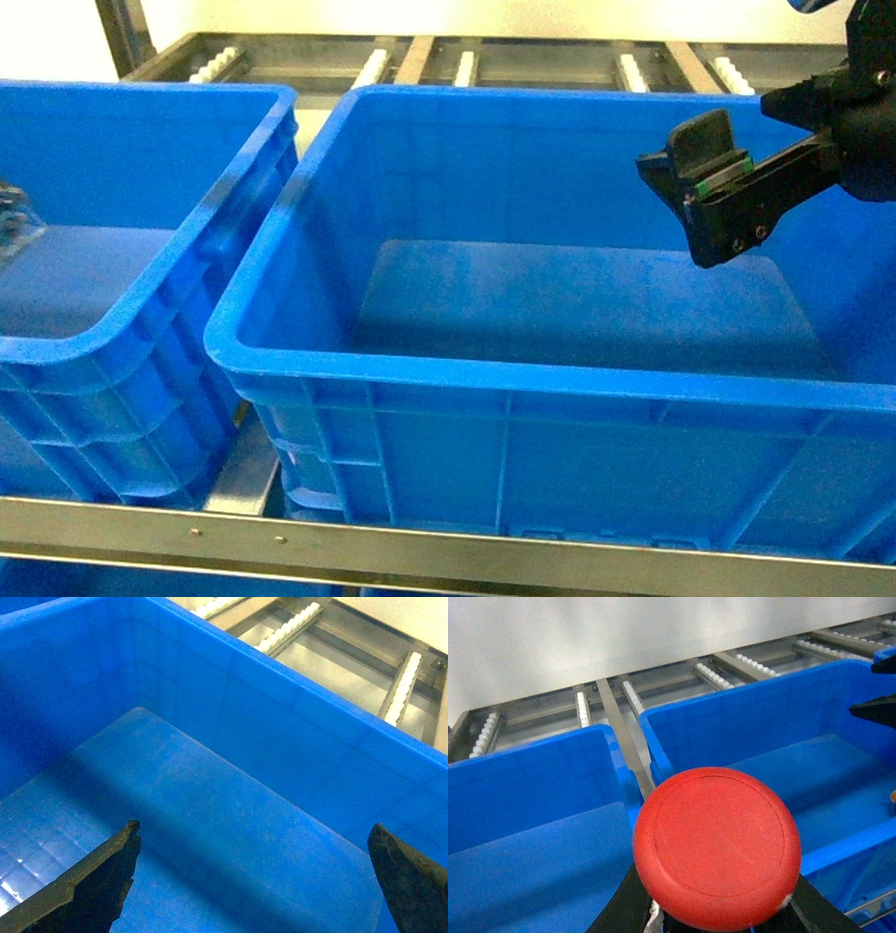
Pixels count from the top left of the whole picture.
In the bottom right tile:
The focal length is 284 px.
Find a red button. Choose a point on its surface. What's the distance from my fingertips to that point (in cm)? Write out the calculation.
Where the fingertips would meet: at (700, 834), depth ≈ 10.0 cm
Red button: at (717, 849), depth ≈ 6.1 cm
Forward = object depth - fingertip depth = 6.1 - 10.0 = -3.9 cm
Right of the fingertips ≈ 0.0 cm
Down from the fingertips ≈ -0.5 cm
Total distance = √(forward² + right² + down²) = √((-3.9)² + 0.0² + (-0.5)²) = 3.9 cm
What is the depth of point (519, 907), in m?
0.392
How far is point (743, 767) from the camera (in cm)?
54.7
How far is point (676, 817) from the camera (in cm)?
6.5
